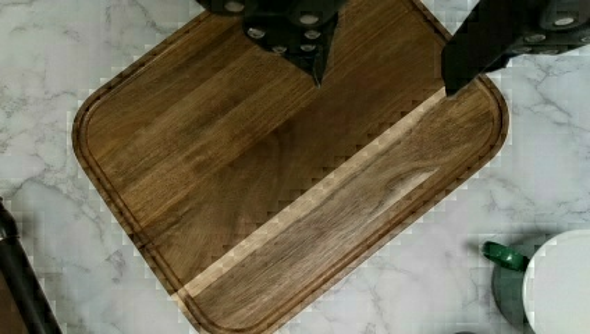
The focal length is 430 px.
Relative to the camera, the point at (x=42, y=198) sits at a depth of 46 centimetres.
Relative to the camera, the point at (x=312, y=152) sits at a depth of 45 centimetres.
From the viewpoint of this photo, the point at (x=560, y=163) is 45 centimetres away.
